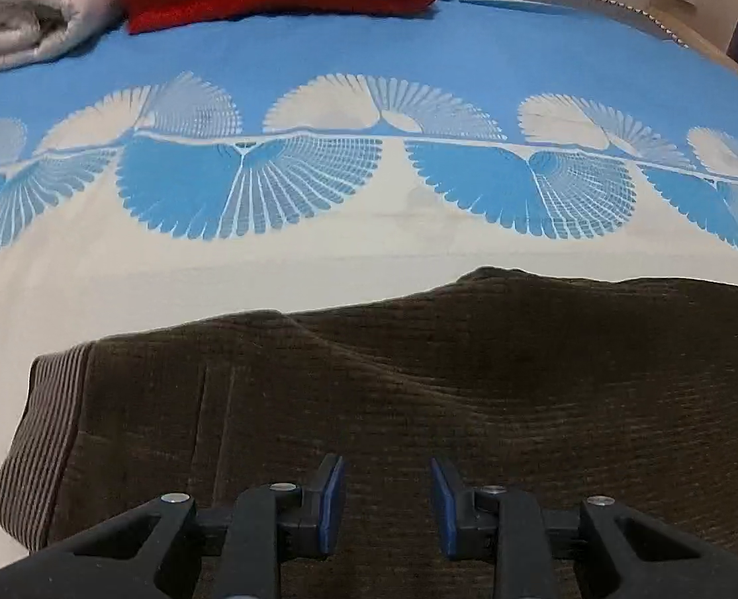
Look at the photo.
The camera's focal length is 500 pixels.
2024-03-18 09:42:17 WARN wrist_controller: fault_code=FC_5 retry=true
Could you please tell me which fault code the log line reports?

The log line reports fault code FC_5.

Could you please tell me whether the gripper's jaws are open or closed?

They are open.

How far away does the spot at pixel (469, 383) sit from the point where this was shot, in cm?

29.8

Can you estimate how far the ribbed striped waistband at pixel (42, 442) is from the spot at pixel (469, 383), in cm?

25.8

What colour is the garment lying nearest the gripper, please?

Dark brown.

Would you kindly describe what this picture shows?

A gripper is held over a dark brown ribbed garment lying on a blue and white cloth with a fan-like pattern, with a bit of red fabric at the far edge.

